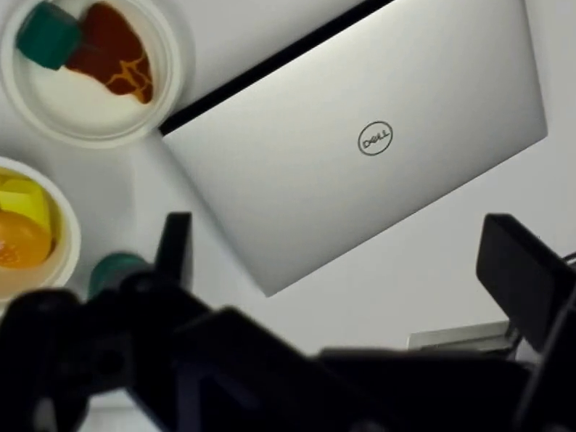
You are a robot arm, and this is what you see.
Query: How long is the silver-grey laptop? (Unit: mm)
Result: My estimate is 349 mm.
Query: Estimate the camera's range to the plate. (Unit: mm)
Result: Roughly 483 mm.
